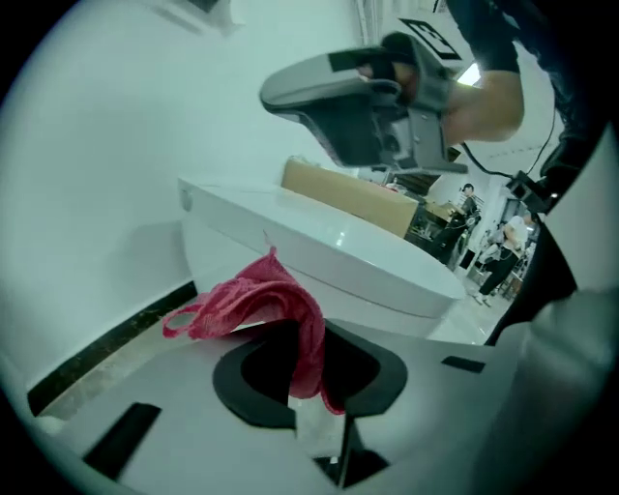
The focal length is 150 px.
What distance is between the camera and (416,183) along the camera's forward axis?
11.513ft

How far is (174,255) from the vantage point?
41.2cm

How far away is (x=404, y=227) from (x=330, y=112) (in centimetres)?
82.1

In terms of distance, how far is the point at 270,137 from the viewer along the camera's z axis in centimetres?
61.2

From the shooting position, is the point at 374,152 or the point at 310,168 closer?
the point at 374,152

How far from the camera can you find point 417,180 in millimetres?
3466

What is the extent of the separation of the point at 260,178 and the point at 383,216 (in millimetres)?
686

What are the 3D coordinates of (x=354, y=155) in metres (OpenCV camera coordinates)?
(0.051, -0.100, 0.138)

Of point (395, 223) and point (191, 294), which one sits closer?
point (191, 294)

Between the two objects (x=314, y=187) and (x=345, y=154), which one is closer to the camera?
(x=345, y=154)

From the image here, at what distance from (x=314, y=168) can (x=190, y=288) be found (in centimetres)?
88.1

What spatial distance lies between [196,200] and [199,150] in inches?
10.95

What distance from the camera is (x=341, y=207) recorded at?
80.6cm

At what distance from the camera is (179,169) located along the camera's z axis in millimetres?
317

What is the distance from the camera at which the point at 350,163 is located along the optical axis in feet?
0.482

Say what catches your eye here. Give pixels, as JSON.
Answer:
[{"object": "cloth", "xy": [256, 300]}, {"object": "toilet bowl", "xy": [318, 246]}]

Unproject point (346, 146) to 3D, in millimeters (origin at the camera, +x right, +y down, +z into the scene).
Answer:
(42, -107, 133)

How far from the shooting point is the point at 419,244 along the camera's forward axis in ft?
8.554
